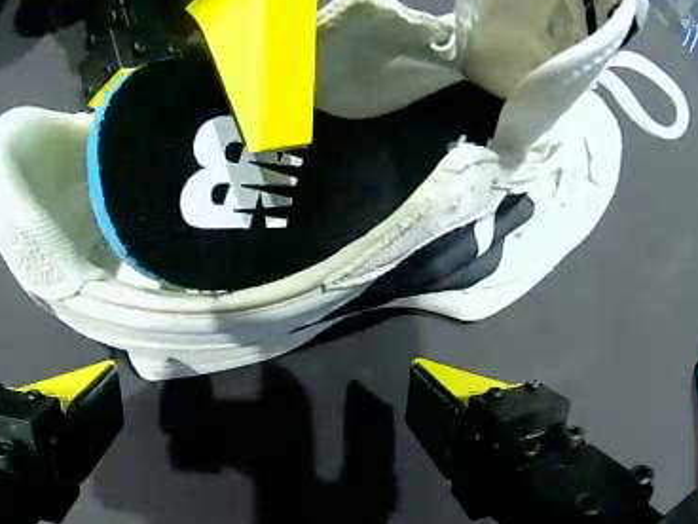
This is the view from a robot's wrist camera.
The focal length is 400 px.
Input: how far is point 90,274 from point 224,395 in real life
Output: about 10.3 centimetres
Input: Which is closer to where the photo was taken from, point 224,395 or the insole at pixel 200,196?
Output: the insole at pixel 200,196
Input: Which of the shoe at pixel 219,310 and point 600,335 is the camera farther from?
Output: point 600,335
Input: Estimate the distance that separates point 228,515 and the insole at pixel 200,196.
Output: about 14.3 centimetres
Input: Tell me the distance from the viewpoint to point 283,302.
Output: about 9.7 centimetres
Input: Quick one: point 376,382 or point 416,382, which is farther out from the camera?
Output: point 376,382
